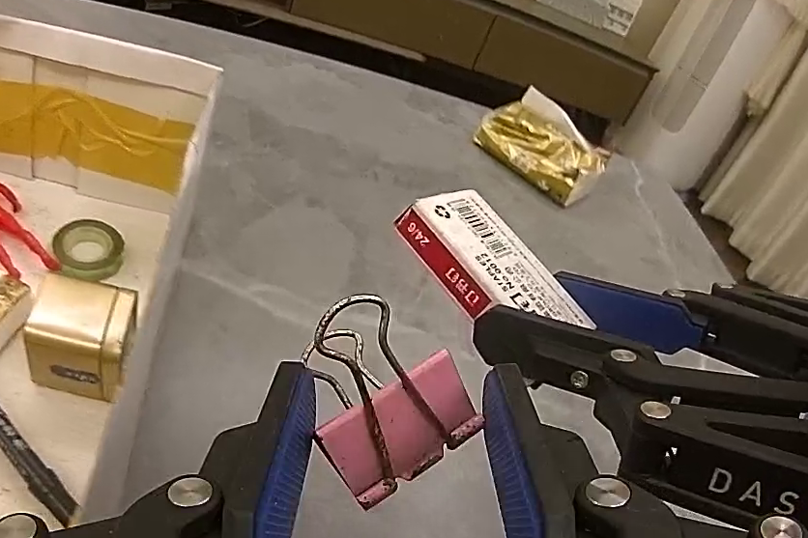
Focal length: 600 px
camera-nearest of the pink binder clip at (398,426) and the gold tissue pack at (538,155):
pink binder clip
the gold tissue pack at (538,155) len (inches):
5.5
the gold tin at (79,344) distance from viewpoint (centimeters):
25.0
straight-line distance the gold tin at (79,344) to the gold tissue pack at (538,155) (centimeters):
52.1
